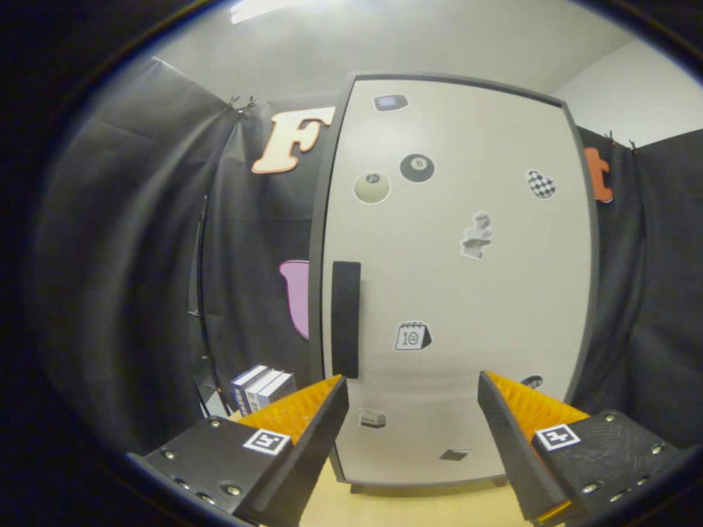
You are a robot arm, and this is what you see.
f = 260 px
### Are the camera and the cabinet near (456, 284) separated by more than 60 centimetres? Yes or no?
No

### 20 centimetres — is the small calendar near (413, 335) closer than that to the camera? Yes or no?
No

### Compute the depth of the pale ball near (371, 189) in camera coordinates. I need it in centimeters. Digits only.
28.1

